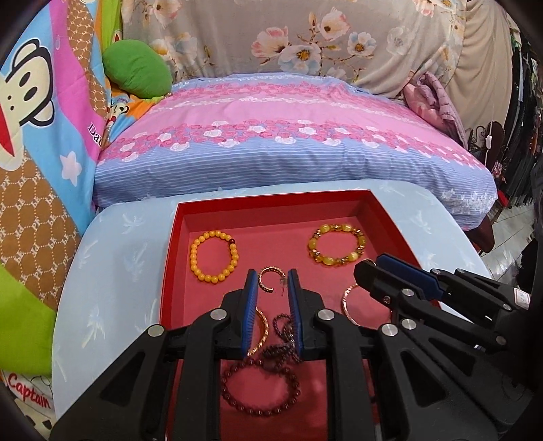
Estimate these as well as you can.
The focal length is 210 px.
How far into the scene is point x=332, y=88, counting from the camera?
Looking through the camera, point x=332, y=88 is about 772 mm away.
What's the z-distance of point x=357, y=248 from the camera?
The camera is separated from point x=357, y=248 by 239 mm.
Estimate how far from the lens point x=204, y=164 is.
Along the camera's viewing axis, point x=204, y=164 is 325 mm out.
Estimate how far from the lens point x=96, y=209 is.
In camera coordinates, point x=96, y=209 has a depth of 325 mm.
